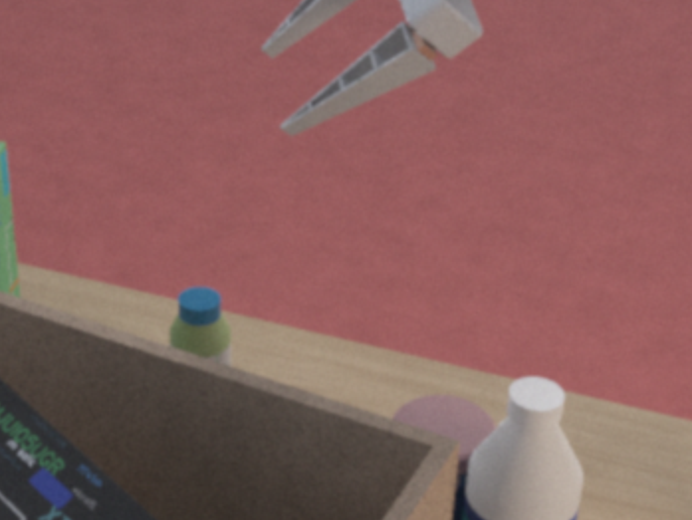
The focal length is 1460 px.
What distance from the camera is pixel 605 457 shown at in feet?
3.36

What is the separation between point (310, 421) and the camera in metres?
0.71

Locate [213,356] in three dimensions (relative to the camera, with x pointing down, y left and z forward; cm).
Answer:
(6.7, 9.3, 102.1)

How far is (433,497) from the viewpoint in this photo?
0.67m

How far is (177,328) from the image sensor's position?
3.346 feet

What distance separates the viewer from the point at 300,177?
2.73 metres

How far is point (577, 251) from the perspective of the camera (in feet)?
8.37

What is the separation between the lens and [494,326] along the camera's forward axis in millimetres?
2340

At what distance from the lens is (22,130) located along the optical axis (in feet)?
9.33

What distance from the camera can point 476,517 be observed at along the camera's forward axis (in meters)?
0.81

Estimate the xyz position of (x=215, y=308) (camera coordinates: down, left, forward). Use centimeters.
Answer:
(3.4, 9.0, 101.1)
